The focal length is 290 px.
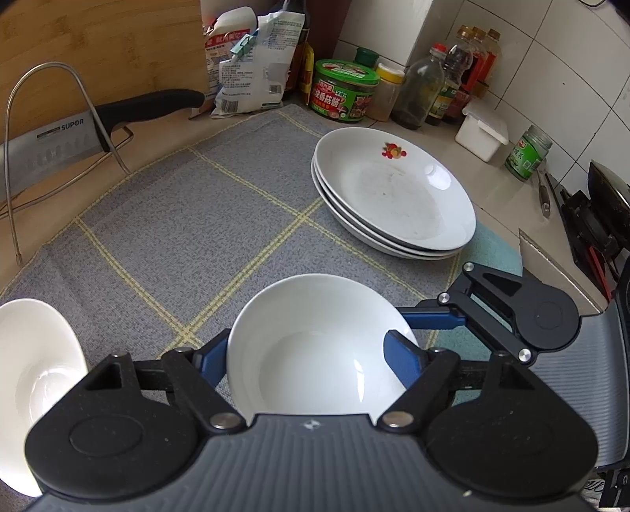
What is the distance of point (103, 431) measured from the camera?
0.045m

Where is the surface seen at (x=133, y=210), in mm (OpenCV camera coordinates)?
(-163, -49, 230)

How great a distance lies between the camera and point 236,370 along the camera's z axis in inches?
5.05

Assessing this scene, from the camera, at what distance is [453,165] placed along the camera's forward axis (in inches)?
17.40

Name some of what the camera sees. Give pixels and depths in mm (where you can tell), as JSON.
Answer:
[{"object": "grey checked mat", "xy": [177, 236], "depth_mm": 228}, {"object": "bag", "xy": [252, 59], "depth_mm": 312}, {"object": "pan", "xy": [606, 189]}, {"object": "white bowl", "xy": [315, 346], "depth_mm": 164}, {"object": "white box", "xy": [482, 134], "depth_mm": 469}]

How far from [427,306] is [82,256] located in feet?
0.869

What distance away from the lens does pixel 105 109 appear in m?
0.183

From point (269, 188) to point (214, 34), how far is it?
25.2cm

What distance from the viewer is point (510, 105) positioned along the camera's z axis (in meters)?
0.649

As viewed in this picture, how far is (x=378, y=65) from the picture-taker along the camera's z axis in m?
0.399

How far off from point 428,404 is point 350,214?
18.2 cm

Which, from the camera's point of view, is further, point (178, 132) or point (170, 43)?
point (178, 132)

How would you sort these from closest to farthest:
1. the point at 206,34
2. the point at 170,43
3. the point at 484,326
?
the point at 484,326 < the point at 170,43 < the point at 206,34

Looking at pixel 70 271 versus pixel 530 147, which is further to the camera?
pixel 530 147

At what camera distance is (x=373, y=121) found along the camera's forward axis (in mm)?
456

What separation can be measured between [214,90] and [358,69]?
0.230m

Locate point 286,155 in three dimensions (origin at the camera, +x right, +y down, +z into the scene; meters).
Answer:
(-0.030, -0.127, 0.327)

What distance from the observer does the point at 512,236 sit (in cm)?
37.2
